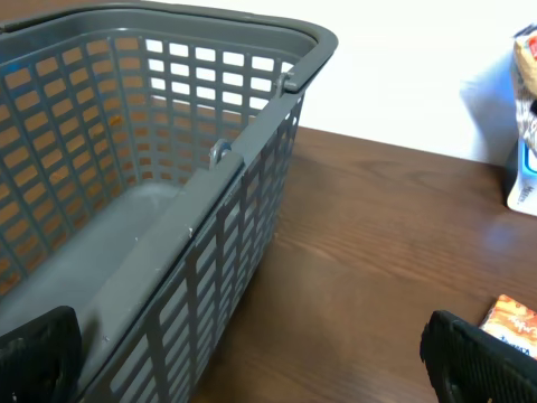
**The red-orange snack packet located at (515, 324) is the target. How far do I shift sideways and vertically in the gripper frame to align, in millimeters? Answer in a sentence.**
To line the gripper up with the red-orange snack packet located at (515, 324) in its own frame, it should move 286 mm right and 214 mm down.

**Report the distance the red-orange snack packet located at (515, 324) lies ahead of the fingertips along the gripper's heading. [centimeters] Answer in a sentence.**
The fingertips would come level with the red-orange snack packet located at (515, 324) after a forward move of 21.8 cm.

